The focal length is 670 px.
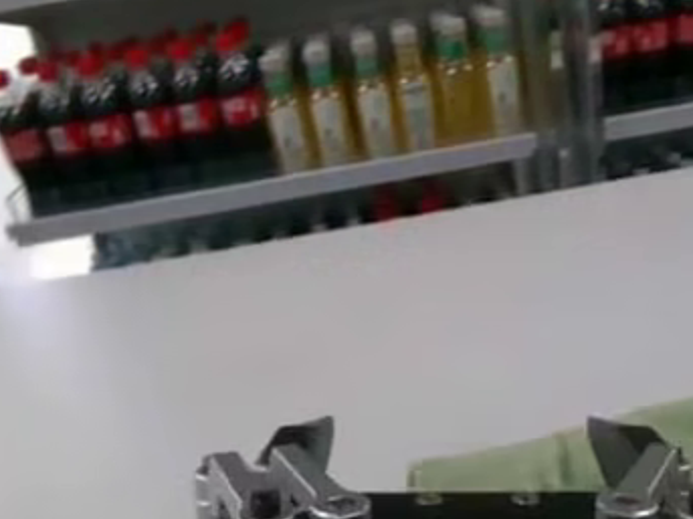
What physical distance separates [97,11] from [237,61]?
456mm

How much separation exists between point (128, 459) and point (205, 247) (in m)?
0.978

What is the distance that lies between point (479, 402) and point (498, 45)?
2.876ft

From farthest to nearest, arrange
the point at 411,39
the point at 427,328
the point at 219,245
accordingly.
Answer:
the point at 219,245
the point at 411,39
the point at 427,328

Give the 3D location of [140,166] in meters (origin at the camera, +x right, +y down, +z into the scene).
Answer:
(-0.341, -0.156, 1.166)

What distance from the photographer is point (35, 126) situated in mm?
1140

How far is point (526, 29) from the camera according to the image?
3.452 ft

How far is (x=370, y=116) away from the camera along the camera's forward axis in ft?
3.672

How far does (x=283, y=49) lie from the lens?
1129 millimetres

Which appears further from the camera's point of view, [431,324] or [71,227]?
[71,227]

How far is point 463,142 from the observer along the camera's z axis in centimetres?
113.3

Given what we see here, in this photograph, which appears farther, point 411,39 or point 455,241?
point 411,39

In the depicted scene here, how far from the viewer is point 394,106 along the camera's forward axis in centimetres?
112.3

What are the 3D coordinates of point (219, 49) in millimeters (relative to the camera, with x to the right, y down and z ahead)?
(-201, -338, 1106)

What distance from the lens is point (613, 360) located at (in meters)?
0.348

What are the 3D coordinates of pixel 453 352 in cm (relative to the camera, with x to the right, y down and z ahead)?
(6.4, 5.5, 38.8)

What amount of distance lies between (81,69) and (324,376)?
36.11 inches

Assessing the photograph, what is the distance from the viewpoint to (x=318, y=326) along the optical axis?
45.5cm

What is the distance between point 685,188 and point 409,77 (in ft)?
2.061

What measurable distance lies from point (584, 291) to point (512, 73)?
29.51 inches

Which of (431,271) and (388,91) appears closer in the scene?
(431,271)

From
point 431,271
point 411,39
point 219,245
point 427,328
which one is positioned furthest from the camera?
point 219,245

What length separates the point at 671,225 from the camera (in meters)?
0.492
